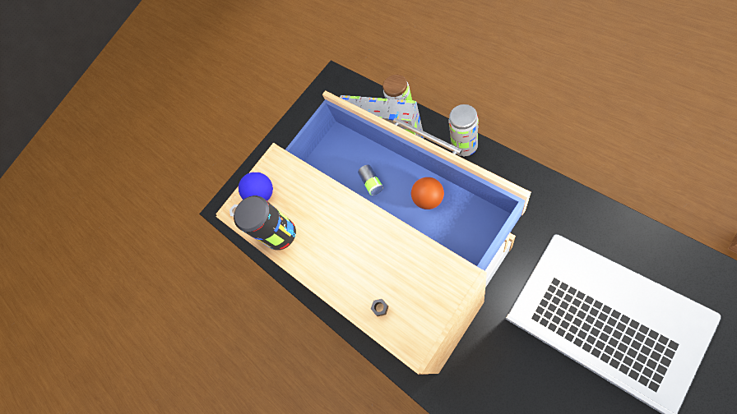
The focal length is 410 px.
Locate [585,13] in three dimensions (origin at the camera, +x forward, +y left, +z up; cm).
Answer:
(215.6, -115.2, 103.0)

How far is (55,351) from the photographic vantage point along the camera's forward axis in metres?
2.172

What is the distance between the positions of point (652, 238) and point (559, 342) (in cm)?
32.7

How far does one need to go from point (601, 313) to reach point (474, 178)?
438mm

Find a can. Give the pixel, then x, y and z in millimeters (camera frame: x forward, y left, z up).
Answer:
(264,223), at (676, 174, -27)

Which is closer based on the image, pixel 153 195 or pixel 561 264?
pixel 561 264

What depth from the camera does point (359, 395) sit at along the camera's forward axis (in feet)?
5.654

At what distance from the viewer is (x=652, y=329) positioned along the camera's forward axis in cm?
85.4

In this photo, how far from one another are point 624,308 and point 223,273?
5.883 feet

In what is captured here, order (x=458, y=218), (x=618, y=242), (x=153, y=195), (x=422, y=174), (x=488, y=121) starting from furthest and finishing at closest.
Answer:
(x=153, y=195) > (x=488, y=121) > (x=618, y=242) > (x=422, y=174) > (x=458, y=218)

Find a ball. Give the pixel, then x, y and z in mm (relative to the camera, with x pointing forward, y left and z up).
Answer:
(427, 193), at (794, -115, 27)

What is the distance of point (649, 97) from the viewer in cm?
190.1

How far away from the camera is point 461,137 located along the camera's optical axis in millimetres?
1026

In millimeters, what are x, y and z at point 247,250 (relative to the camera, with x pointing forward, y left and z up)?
(1173, 349, -127)

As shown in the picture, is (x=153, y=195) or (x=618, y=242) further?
(x=153, y=195)

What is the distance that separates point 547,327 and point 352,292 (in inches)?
18.91

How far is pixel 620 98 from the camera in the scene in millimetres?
1934

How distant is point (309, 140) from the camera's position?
946 mm

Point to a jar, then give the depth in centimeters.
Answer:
(464, 129), 99.4 centimeters

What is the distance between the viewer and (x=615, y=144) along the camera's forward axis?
1.858 metres
